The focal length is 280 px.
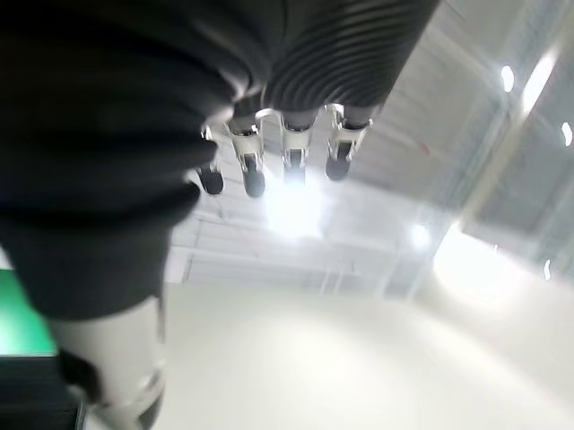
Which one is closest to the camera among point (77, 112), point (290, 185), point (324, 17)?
point (77, 112)

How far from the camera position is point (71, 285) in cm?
5.6

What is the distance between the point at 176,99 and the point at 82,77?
14 millimetres

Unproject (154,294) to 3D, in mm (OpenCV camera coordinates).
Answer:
(-30, 17, 71)

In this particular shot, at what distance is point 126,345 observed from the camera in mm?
72

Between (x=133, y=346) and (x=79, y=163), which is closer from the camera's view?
(x=79, y=163)

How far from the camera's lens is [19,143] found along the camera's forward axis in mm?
39

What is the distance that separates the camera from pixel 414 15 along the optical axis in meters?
0.06

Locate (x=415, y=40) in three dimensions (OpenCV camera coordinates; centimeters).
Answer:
(3.3, -4.3, 6.4)

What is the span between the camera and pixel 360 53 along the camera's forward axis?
0.07 m

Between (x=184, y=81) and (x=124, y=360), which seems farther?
(x=124, y=360)

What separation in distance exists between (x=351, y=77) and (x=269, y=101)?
0.077ft

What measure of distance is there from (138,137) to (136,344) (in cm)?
5.6

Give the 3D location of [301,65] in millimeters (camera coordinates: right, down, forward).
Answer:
(7, -40, 69)

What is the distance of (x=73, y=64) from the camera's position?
0.114 feet

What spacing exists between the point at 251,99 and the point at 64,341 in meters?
0.08

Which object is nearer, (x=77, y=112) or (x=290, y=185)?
(x=77, y=112)

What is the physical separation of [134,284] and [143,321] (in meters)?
0.01

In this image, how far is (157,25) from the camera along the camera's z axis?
41 mm

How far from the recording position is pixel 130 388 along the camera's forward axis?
7.6cm

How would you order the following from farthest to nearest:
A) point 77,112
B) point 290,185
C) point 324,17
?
point 290,185
point 324,17
point 77,112

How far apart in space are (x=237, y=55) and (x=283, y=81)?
0.073 feet

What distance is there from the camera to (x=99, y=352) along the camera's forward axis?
68 millimetres
